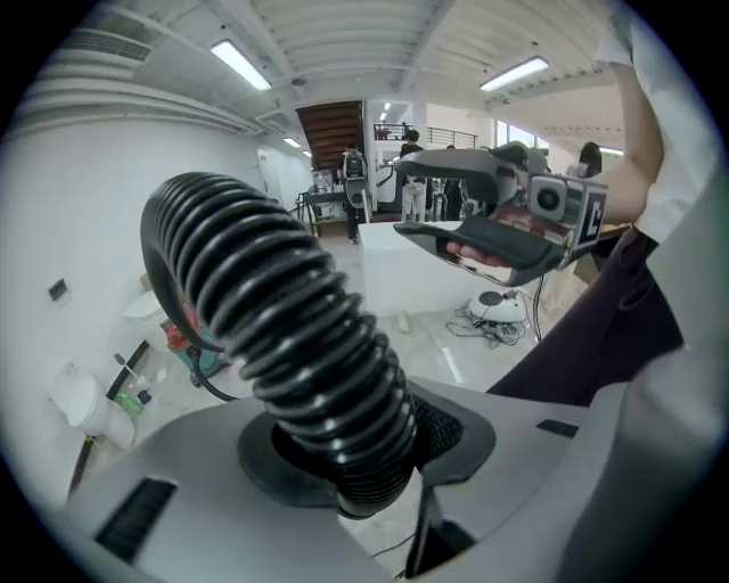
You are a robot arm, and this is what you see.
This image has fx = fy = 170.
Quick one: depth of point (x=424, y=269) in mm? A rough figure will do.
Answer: 1152
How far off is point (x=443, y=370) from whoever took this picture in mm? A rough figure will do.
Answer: 935
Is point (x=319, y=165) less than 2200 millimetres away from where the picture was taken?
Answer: No.
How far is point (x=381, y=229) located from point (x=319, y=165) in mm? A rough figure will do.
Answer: 3759
